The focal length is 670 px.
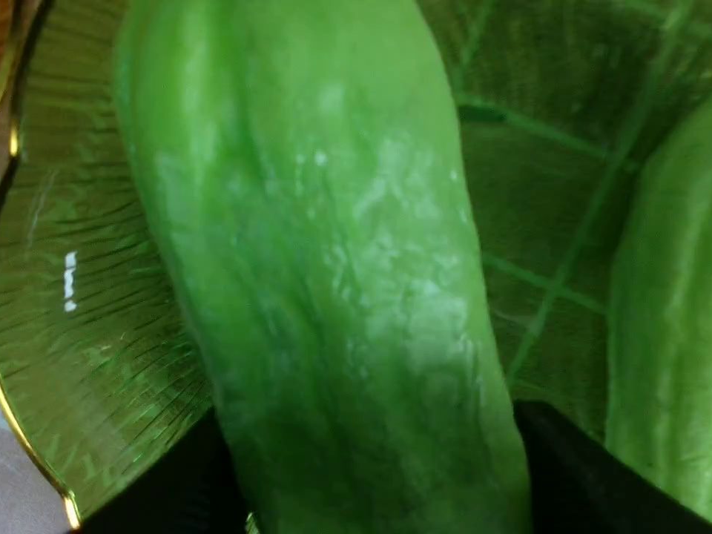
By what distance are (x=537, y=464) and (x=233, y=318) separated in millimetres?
51

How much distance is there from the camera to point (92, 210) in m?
0.193

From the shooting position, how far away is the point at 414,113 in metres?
0.079

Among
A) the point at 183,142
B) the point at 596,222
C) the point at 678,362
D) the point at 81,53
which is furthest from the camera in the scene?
the point at 596,222

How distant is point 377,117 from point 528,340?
13.9cm

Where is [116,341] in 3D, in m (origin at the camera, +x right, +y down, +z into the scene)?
(-0.072, 0.023, 0.203)

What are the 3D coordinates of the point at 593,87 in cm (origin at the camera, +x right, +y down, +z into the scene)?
(6.4, -4.9, 18.4)

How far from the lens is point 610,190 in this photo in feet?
0.629

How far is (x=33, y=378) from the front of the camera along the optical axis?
190 mm

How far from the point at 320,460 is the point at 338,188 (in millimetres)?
36

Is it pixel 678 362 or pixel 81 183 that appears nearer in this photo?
pixel 678 362

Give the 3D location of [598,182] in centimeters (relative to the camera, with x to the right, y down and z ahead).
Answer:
(6.9, -2.4, 19.2)

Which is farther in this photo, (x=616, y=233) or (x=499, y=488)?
(x=616, y=233)

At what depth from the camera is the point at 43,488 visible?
229mm

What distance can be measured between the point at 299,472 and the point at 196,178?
0.040 m

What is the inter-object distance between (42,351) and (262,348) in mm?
134

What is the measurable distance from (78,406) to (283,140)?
0.152m

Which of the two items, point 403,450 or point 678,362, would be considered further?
point 678,362

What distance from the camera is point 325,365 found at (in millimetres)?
82

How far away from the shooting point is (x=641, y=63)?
17.7cm

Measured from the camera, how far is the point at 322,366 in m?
0.082

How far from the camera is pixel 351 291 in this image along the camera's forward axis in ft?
0.259

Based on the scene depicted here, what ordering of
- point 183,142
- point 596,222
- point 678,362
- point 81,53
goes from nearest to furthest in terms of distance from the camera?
point 183,142
point 678,362
point 81,53
point 596,222
